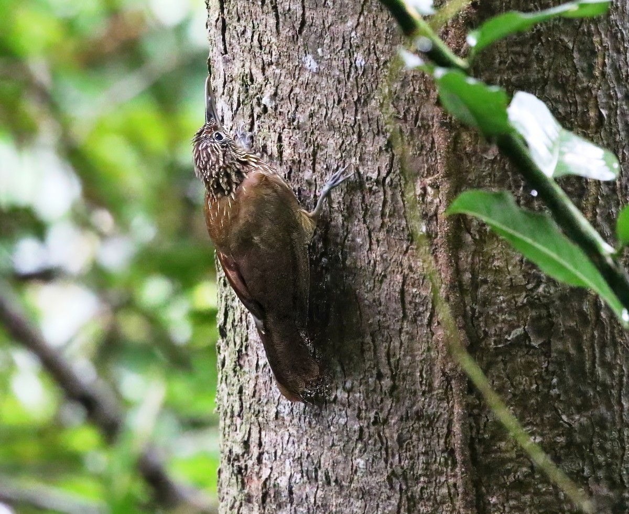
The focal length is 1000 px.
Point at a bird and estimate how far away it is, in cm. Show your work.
Position in the image: (263, 248)
Edges: (207, 77), (313, 402)
Size in the image = √((313 − 207)² + (402 − 77)²) = 342 px
Real size ≈ 24.2 cm
Distance from the camera = focal length × real size / size in the image = 1000 × 24.2 / 342 = 70.8 cm
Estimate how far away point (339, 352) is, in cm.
67.3
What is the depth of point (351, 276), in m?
0.671
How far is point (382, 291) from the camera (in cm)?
65.8
